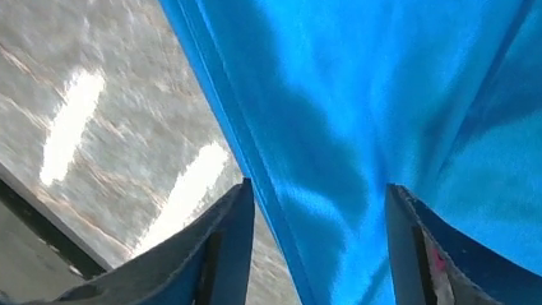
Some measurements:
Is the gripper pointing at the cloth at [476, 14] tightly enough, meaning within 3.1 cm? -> No.
